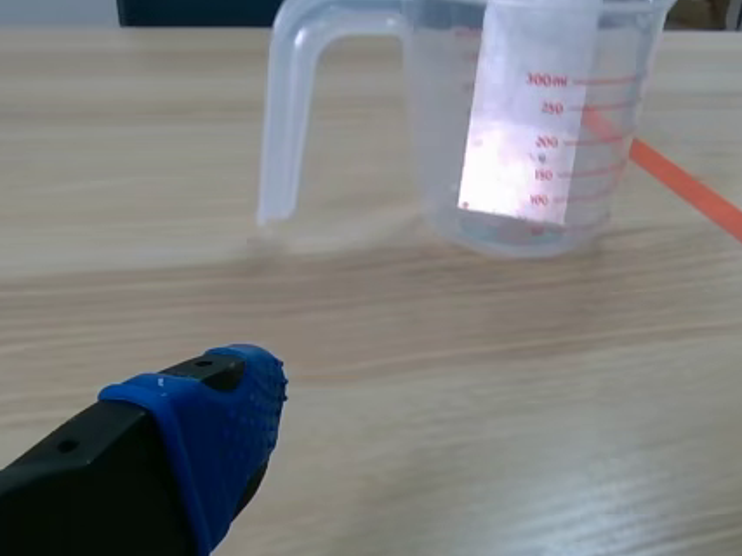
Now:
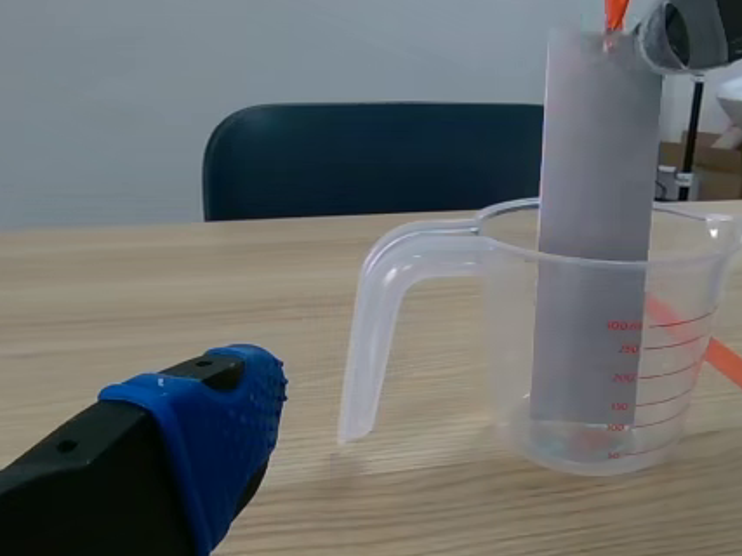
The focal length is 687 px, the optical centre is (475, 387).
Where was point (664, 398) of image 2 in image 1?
[591, 176]
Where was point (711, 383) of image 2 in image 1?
[647, 188]
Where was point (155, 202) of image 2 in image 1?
[67, 20]
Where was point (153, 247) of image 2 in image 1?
[60, 49]
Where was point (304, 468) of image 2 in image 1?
[223, 250]
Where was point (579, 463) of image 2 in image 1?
[504, 245]
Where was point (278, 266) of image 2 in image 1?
[201, 72]
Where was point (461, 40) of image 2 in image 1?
out of view
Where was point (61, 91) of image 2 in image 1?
out of view
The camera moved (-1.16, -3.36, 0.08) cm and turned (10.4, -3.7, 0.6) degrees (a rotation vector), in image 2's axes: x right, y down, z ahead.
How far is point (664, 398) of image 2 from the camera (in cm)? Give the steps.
Same point in image 1: (591, 176)
Lens distortion: small
Without the rotation = (591, 176) rotated by (-10.4, 3.7, -0.6) degrees = (630, 303)
Parallax in y = 303 - 398 = -95 px
Pixels from centre = 303 - 387 = -84 px
Depth = (focal length · move down - pixels from centre · move ahead) / parallax = (687 · (-3.36) - (-84) · 0.08) / (-95) = (-2308.32 - (-6.72)) / (-95) = -2301.6 / (-95) = 24.2 cm
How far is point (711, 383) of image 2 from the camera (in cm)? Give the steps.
Same point in image 1: (647, 188)
Lens distortion: small
Without the rotation = (647, 188) rotated by (-10.4, 3.7, -0.6) degrees = (687, 314)
Parallax in y = 314 - 383 = -69 px
Pixels from centre = 314 - 387 = -73 px
Depth = (focal length · move down - pixels from centre · move ahead) / parallax = (687 · (-3.36) - (-73) · 0.08) / (-69) = (-2308.32 - (-5.84)) / (-69) = -2302.48 / (-69) = 33.4 cm
